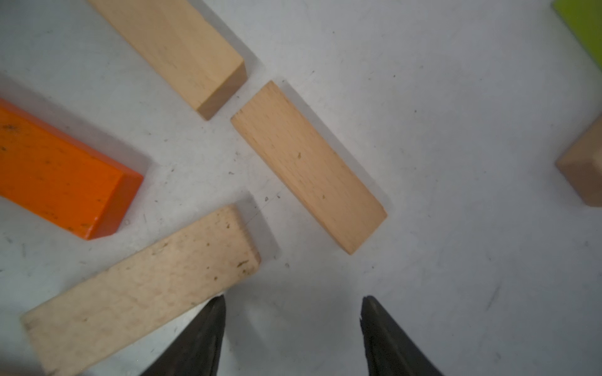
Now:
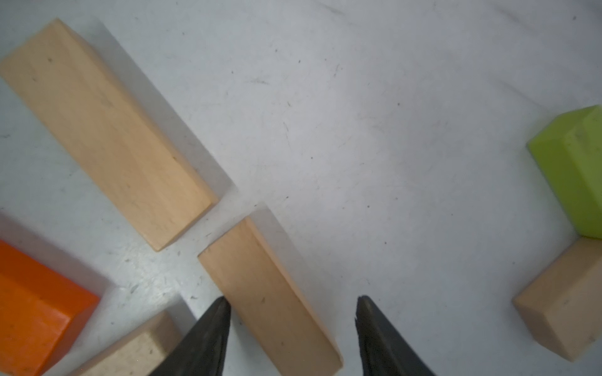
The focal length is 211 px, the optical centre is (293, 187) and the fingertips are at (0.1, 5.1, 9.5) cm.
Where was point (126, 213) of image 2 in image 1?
[164, 74]
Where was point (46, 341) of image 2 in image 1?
[101, 196]
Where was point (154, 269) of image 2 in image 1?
[192, 146]
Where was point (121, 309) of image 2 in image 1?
[163, 187]
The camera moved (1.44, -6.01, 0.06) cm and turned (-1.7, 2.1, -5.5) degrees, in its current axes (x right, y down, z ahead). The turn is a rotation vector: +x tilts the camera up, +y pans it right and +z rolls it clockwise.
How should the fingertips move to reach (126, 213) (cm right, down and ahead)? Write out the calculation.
Match in image 1: (164, 74)
Lens distortion: small
Without the rotation = (164, 74) rotated by (1.7, -2.1, 5.5) degrees = (163, 50)
Disparity in y = 50 - 213 = -163 px
Pixels from centre = 50 - 187 = -137 px
Depth = (focal length · move down - pixels from centre · move ahead) / disparity = (211 · (-6.01) - (-137) · 0.06) / (-163) = (-1268.11 - (-8.22)) / (-163) = -1259.89 / (-163) = 7.7 cm
Right of the camera = (x - centre x) · depth / focal length = (126 - 293) · 7.7 / 211 = -6.1 cm
Down from the camera = (y - centre y) · depth / focal length = (213 - 187) · 7.7 / 211 = 0.9 cm
Offset = (right, down, depth) - fingertips = (-6.1, 0.9, 7.7) - (0.1, 5.1, 9.5) = (-6.2, -4.2, -1.8) cm
Between the fingers? no
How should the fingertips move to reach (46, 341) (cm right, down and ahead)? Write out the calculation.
Match in image 1: (101, 196)
Lens distortion: small
Without the rotation = (101, 196) rotated by (1.7, -2.1, 5.5) degrees = (87, 170)
Disparity in y = 170 - 341 = -171 px
Pixels from centre = 170 - 187 = -17 px
Depth = (focal length · move down - pixels from centre · move ahead) / disparity = (211 · (-6.01) - (-17) · 0.06) / (-171) = (-1268.11 - (-1.02)) / (-171) = -1267.09 / (-171) = 7.4 cm
Right of the camera ≈ -8.7 cm
Down from the camera ≈ 5.1 cm
Offset = (right, down, depth) - fingertips = (-8.7, 5.1, 7.4) - (0.1, 5.1, 9.5) = (-8.8, 0.0, -2.1) cm
Between the fingers? no
